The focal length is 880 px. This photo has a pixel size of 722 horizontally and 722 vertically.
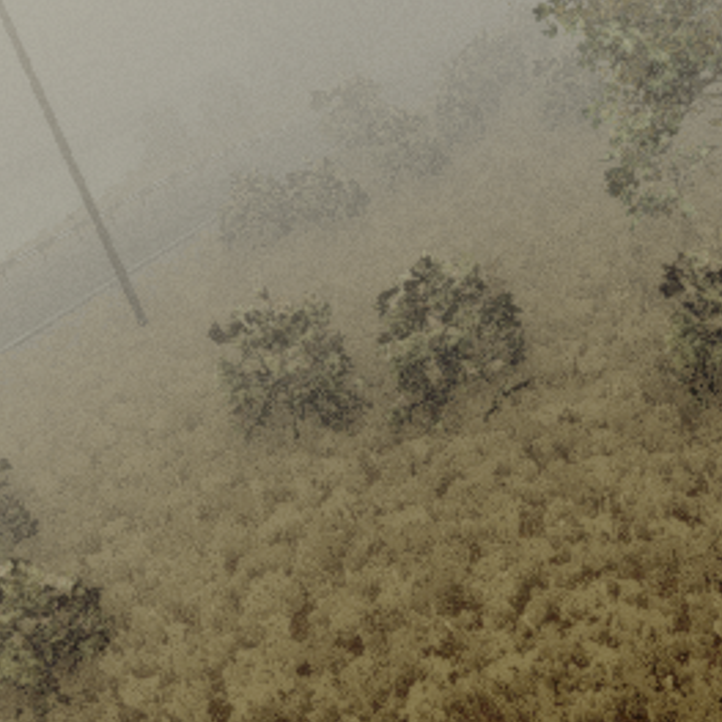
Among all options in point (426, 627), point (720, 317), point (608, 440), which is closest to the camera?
point (426, 627)

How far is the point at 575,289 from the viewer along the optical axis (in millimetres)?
19115

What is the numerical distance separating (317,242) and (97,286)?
9428mm

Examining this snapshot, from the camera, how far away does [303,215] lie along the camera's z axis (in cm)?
3083

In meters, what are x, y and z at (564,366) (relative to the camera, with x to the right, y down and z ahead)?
(3.91, 0.09, 16.54)

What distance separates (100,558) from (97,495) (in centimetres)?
276

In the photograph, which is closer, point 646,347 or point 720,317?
point 720,317

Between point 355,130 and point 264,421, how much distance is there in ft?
70.9

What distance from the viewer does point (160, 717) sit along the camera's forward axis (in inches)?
485

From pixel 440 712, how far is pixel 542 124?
26.6 meters

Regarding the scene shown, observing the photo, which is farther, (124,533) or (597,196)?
(597,196)

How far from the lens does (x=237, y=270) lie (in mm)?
28282

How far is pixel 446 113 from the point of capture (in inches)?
1321

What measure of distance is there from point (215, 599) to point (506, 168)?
1907 cm

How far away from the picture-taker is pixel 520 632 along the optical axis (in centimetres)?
1114

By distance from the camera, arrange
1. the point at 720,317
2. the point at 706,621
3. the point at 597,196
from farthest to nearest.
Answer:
the point at 597,196, the point at 720,317, the point at 706,621

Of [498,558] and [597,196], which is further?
[597,196]

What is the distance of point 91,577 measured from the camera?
15.7 metres

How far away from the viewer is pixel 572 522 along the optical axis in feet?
41.5

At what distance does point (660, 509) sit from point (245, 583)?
656 cm

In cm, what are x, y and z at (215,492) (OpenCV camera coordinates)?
(-261, 239, 1637)
